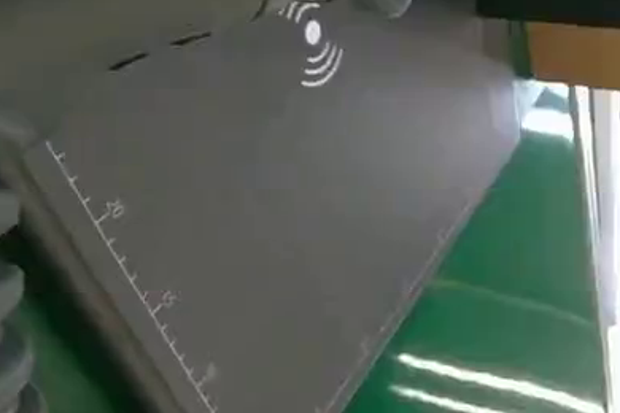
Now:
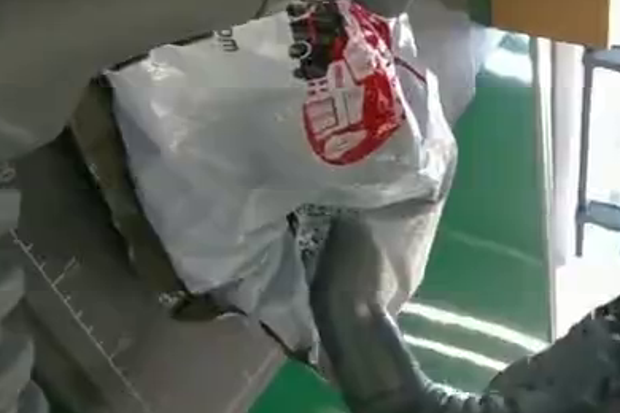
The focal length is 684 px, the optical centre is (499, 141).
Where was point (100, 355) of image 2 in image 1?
[190, 383]
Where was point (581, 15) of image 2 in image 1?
[616, 61]
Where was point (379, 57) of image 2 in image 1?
moved
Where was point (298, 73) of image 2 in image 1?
moved
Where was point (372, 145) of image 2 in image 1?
moved
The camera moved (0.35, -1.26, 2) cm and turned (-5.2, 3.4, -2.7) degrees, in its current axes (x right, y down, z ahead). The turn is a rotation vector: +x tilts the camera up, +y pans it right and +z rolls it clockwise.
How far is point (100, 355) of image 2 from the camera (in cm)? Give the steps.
In image 1: (190, 383)
Lens distortion: small
Without the rotation = (190, 383) rotated by (5.2, -3.4, 2.7) degrees = (139, 305)
Parallax in y = 305 - 355 = -50 px
Pixels from centre = 305 - 141 = 164 px
Depth = (focal length · move down - pixels from centre · move ahead) / parallax = (684 · (-1.26) - 164 · 2) / (-50) = (-861.84 - 328) / (-50) = -1189.84 / (-50) = 23.8 cm
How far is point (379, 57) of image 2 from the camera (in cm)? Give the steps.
In image 1: it moved, so can't triangulate
Estimated depth ≈ 22.9 cm
